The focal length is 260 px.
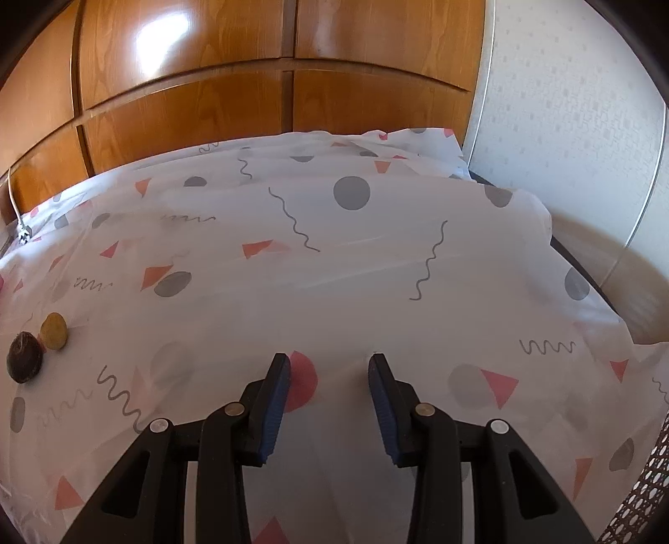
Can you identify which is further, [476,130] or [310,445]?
[476,130]

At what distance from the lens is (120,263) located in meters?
0.173

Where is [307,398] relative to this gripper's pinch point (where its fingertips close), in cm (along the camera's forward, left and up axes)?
(-1.7, 1.1, -1.3)

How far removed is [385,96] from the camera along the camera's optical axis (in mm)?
352

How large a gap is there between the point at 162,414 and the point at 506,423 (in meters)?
0.146

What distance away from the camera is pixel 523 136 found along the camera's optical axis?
305 millimetres

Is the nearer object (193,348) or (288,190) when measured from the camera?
(193,348)

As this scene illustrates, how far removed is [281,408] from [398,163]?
0.327 meters

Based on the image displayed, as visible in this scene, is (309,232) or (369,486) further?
(309,232)

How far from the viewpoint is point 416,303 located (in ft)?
0.519

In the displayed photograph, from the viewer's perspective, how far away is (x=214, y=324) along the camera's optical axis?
13.8cm

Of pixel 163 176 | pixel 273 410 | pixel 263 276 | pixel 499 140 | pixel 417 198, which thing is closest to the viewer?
pixel 273 410

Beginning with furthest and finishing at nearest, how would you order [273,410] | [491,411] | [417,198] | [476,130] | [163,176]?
[476,130] → [163,176] → [417,198] → [491,411] → [273,410]

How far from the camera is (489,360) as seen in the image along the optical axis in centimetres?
12.9

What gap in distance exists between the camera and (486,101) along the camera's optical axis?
0.349 metres

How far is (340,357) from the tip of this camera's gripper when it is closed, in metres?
0.005

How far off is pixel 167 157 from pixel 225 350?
36.9cm

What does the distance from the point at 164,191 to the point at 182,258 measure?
14.1cm

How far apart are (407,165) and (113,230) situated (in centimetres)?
37.5

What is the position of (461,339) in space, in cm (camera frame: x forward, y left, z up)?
(14.0, -8.1, -2.9)

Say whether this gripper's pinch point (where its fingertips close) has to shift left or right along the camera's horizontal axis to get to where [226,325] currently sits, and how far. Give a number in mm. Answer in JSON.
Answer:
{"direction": "left", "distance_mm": 59}

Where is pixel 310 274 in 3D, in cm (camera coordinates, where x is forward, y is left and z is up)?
(17.2, 1.2, 1.1)

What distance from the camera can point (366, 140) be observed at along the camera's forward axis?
35.3 cm

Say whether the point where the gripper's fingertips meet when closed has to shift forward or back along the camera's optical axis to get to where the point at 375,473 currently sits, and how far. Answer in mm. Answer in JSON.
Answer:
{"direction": "back", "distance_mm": 41}

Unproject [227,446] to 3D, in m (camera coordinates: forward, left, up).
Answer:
(0.058, 0.028, -0.043)

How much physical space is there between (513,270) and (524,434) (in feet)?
0.463

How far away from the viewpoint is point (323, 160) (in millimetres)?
277
